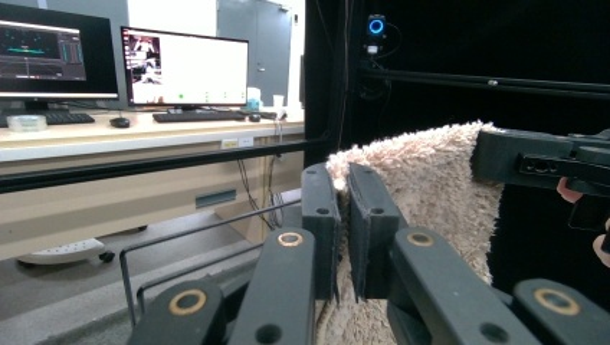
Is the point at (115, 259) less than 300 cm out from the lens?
Yes.

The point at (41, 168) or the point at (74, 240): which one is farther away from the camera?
The point at (74, 240).

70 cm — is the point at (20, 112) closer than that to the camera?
No.

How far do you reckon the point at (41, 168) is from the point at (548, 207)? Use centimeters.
Approx. 169 cm.

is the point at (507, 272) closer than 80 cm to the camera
No.

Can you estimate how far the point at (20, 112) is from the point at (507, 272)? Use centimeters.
Approx. 207 cm.

